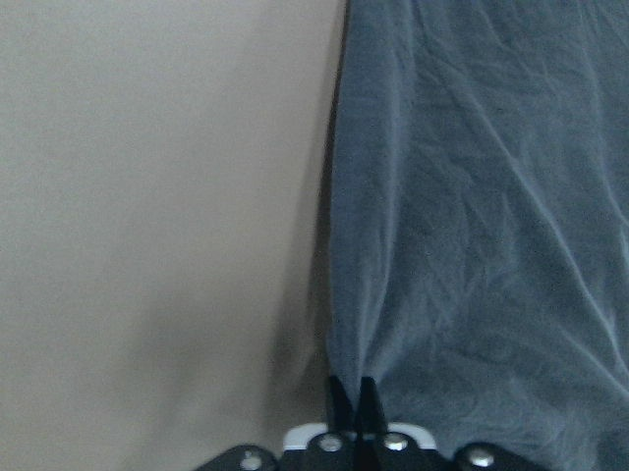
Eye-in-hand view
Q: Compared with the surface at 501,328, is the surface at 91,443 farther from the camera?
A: No.
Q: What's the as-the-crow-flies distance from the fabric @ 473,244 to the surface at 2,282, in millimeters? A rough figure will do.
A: 187 millimeters.
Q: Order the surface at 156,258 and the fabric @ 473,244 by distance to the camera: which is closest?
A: The surface at 156,258.
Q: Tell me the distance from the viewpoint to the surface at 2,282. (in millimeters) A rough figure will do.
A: 133 millimeters.
